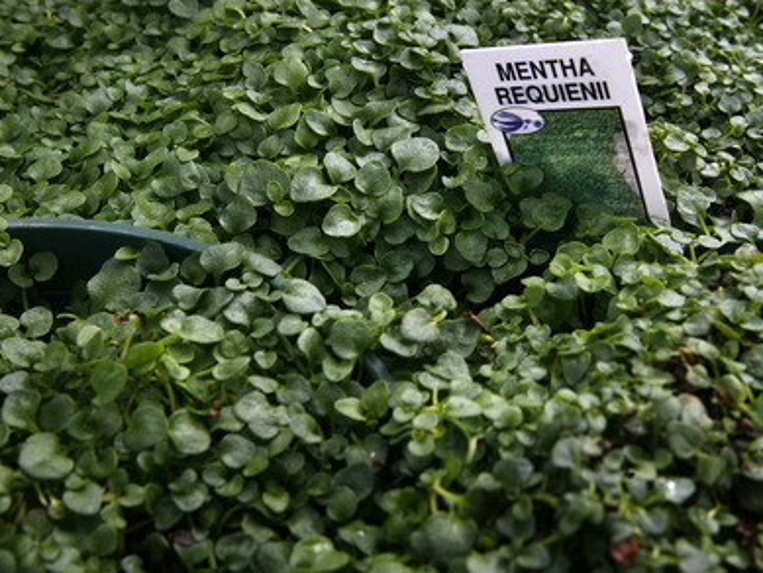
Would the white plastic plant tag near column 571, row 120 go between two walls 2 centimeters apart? No
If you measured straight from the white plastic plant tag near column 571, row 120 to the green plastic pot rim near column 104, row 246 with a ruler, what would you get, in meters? 0.153 meters
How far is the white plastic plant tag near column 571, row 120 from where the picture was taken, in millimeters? 459 millimeters
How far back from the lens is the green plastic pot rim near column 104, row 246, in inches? 17.3 inches
